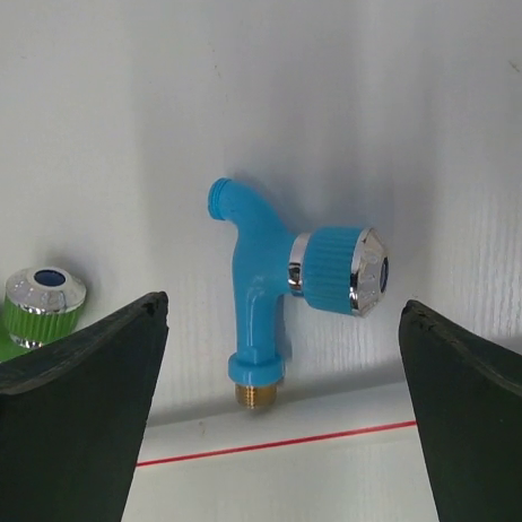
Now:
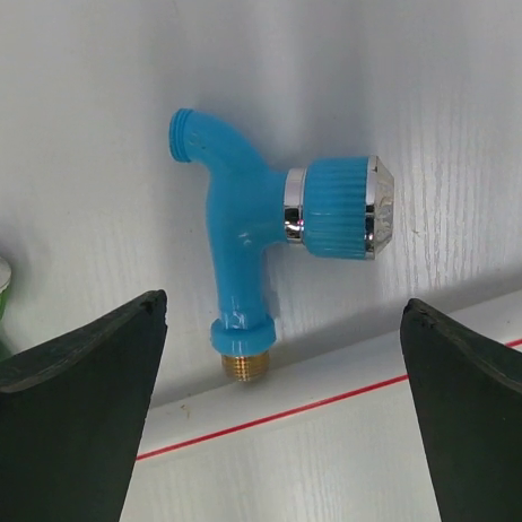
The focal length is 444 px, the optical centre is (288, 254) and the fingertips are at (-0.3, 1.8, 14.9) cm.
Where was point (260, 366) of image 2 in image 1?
[266, 397]
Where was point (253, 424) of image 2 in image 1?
[255, 446]
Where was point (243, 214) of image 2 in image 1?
[261, 266]
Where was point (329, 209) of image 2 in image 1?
[322, 269]
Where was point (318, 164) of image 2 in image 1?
[320, 231]
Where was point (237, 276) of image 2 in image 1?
[252, 318]
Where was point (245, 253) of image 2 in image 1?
[260, 299]
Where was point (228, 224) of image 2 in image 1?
[248, 273]
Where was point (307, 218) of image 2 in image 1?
[305, 275]
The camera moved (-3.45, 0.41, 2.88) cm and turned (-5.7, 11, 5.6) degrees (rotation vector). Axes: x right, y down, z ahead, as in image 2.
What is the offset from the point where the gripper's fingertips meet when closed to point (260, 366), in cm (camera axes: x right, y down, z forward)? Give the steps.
Same point in image 1: (266, 397)
Lens distortion: small
With the camera's turn undone = (266, 397) rotated by (5.7, -11, -5.6) degrees = (193, 358)
Shift in x = 193 − 260 = -67 px
Pixels from centre = 193 − 288 = -95 px
Depth = (focal length × move right − pixels from centre × move ahead) ÷ shift = (444 × (-3.45) − (-95) × 2.88) ÷ (-67) = (-1531.8 − (-273.6)) ÷ (-67) = -1258.2 ÷ (-67) = 18.8 cm
Right of the camera = (x − centre x) × depth ÷ focal length = (260 − 288) × 18.8 ÷ 444 = -1.2 cm
Down from the camera = (y − centre y) × depth ÷ focal length = (366 − 254) × 18.8 ÷ 444 = 4.7 cm
From the fingertips = (right, down, depth) − fingertips = (-1.2, 4.7, 18.8) − (-0.3, 1.8, 14.9) = (-0.9, 2.9, 3.9) cm
Between the fingers? no
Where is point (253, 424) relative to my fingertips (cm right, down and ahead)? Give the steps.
Same point in image 1: (255, 446)
Lens distortion: small
With the camera's turn undone = (255, 446) rotated by (5.7, -11, -5.6) degrees = (187, 407)
Shift in x = 187 − 253 = -66 px
Pixels from centre = 187 − 288 = -101 px
Depth = (focal length × move right − pixels from centre × move ahead) ÷ shift = (444 × (-3.45) − (-101) × 2.88) ÷ (-66) = (-1531.8 − (-290.88)) ÷ (-66) = -1240.92 ÷ (-66) = 18.8 cm
Right of the camera = (x − centre x) × depth ÷ focal length = (253 − 288) × 18.8 ÷ 444 = -1.5 cm
Down from the camera = (y − centre y) × depth ÷ focal length = (424 − 254) × 18.8 ÷ 444 = 7.2 cm
From the fingertips = (right, down, depth) − fingertips = (-1.5, 7.2, 18.8) − (-0.3, 1.8, 14.9) = (-1.2, 5.4, 3.9) cm
Between the fingers? no
